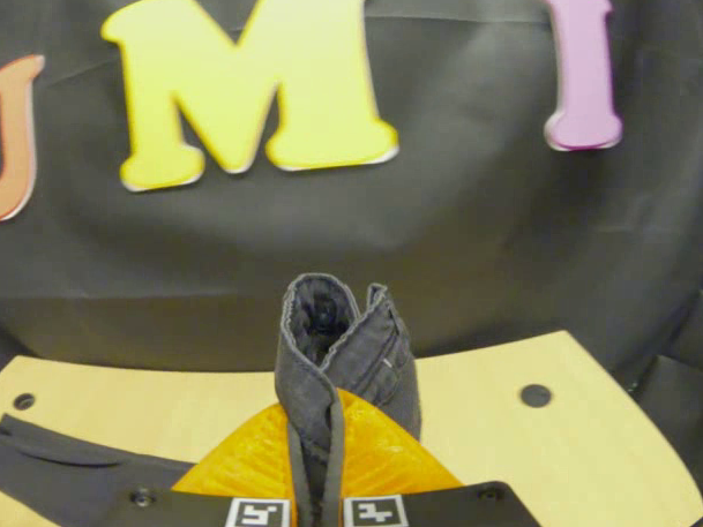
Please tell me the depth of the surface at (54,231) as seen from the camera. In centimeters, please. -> About 41.5 centimeters
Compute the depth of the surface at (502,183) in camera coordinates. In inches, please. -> About 17.3 inches
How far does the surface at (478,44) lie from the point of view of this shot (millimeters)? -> About 357 millimeters
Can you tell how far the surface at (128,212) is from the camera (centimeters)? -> About 41.7 centimeters
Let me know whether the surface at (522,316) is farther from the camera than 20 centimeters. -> Yes
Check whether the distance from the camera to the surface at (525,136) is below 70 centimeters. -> Yes
